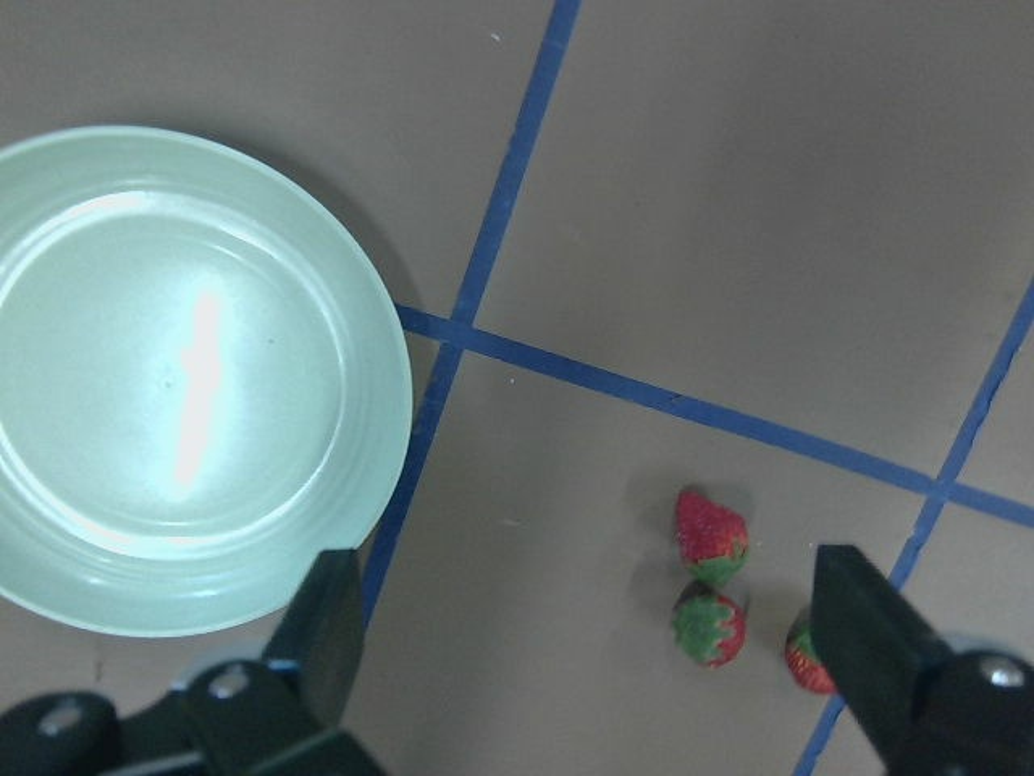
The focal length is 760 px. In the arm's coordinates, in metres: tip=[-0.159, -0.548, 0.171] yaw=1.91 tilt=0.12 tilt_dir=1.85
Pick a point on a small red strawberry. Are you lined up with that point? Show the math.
Small red strawberry: at (708, 529)
Going straight down, the gripper lands at: (517, 394)
Gap right in the image ≈ 0.078 m
Gap up in the image ≈ -0.056 m
Image right, in the arm's axes = (cos(yaw), sin(yaw)) = (cos(1.91), sin(1.91)) = (-0.333, 0.943)
Image up, in the arm's axes = (-sin(yaw), cos(yaw)) = (-0.943, -0.333)
Move = gap right × image right + gap up × image up = 0.078 × (-0.333, 0.943) + (-0.056) × (-0.943, -0.333) = (0.027, 0.092) m
Target = tip + move = (-0.159, -0.548) + (0.027, 0.092) = (-0.132, -0.456) m
Distance to move = √(0.027² + 0.092²) = 0.096 m
Lined up (within 0.02 m)? 0.096 ≥ 0.02, so no
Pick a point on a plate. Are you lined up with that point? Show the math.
Plate: at (205, 395)
Going straight down, the gripper lands at: (517, 394)
Gap right in the image ≈ -0.126 m
Gap up in the image ≈ 0.007 m
Image right, in the arm's axes = (cos(yaw), sin(yaw)) = (cos(1.91), sin(1.91)) = (-0.333, 0.943)
Image up, in the arm's axes = (-sin(yaw), cos(yaw)) = (-0.943, -0.333)
Move = gap right × image right + gap up × image up = -0.126 × (-0.333, 0.943) + 0.007 × (-0.943, -0.333) = (0.035, -0.121) m
Target = tip + move = (-0.159, -0.548) + (0.035, -0.121) = (-0.124, -0.669) m
Distance to move = √(0.035² + (-0.121)²) = 0.126 m
Lined up (within 0.02 m)? 0.126 ≥ 0.02, so no
